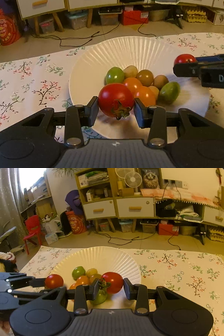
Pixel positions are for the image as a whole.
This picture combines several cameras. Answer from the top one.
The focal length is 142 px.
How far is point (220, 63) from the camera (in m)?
0.115
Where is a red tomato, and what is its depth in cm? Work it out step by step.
Location: (116, 98)
Edge pixels: (99, 92), (132, 108)
Apparent size = sqrt((132 - 99)^2 + (108 - 92)^2) = 37 px
Real size ≈ 3.6 cm
Distance from the camera = focal length * real size / apparent size = 142 * 3.6 / 37 = 13.8 cm
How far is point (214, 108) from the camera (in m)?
0.193
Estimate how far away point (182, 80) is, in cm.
22.0
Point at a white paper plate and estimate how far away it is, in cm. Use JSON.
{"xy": [135, 50], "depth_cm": 27.0}
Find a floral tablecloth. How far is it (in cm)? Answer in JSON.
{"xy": [17, 82], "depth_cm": 24.3}
